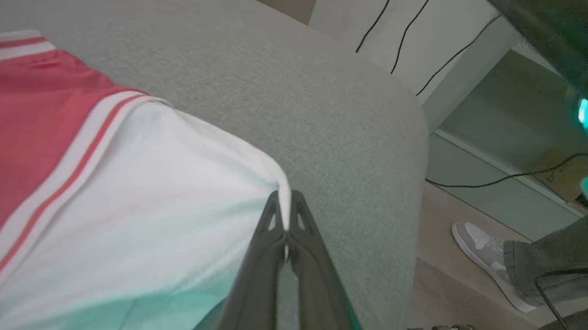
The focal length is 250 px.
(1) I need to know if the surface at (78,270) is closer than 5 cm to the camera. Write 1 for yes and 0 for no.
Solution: 0
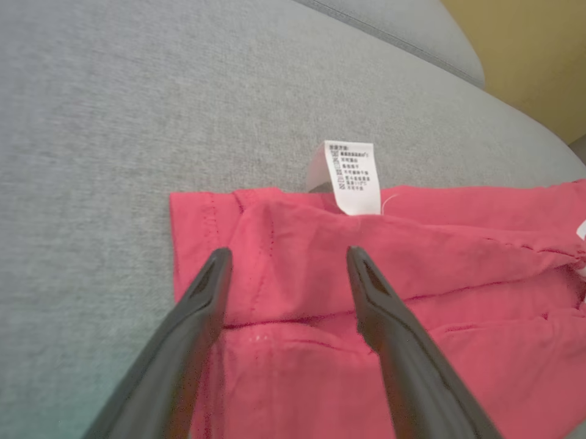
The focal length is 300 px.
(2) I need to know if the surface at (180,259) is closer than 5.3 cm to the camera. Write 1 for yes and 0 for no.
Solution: 0
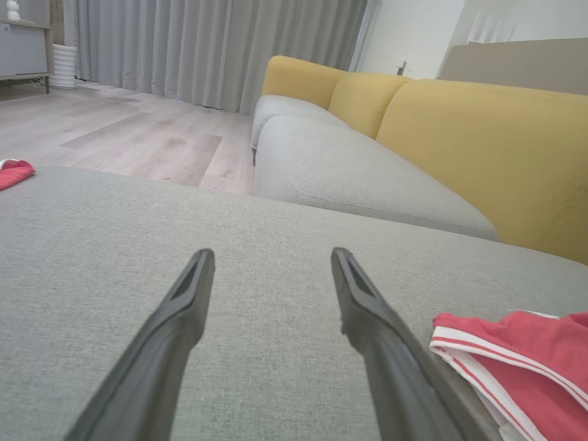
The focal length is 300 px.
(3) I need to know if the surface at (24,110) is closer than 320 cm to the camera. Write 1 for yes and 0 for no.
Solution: 1
